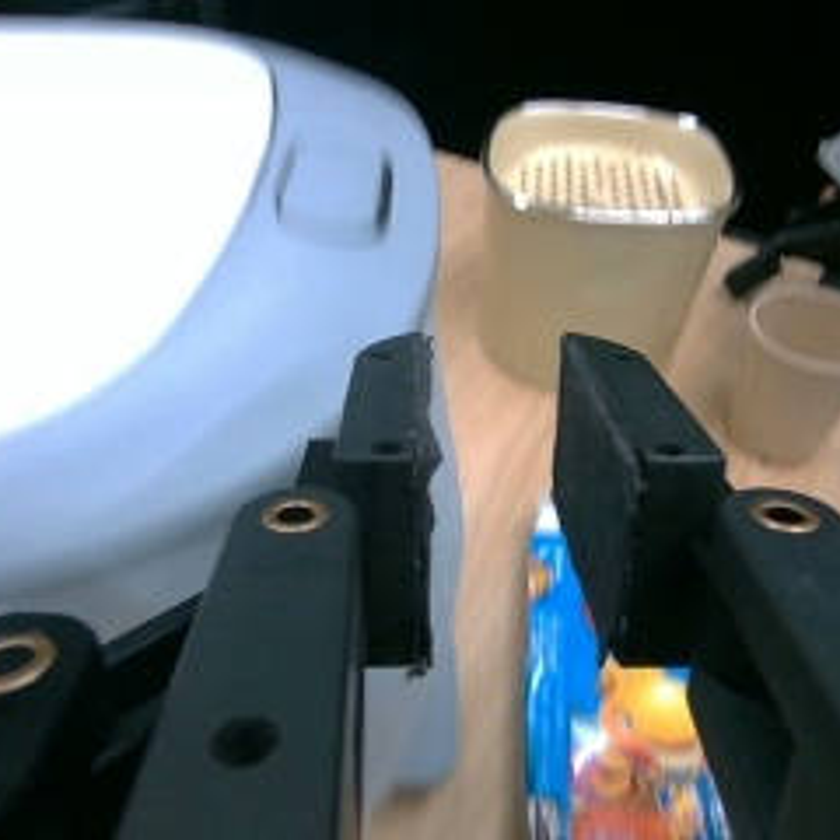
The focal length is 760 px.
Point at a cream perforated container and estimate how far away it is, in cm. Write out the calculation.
Position in the image: (572, 264)
Opposite edges: (489, 243), (713, 247)
Size in pixels = √((713 - 489)² + (247 - 243)²) = 224 px
Physical size ≈ 12.3 cm
Distance from the camera = focal length · physical size / size in pixels = 760 · 12.3 / 224 = 41.7 cm
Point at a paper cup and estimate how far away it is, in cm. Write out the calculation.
Position in the image: (820, 334)
Opposite edges: (797, 458), (829, 293)
Size in pixels = √((829 - 797)² + (458 - 293)²) = 168 px
Physical size ≈ 9.4 cm
Distance from the camera = focal length · physical size / size in pixels = 760 · 9.4 / 168 = 42.5 cm
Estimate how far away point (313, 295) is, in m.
0.130
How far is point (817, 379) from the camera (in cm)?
38.7
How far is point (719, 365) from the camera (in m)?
0.509
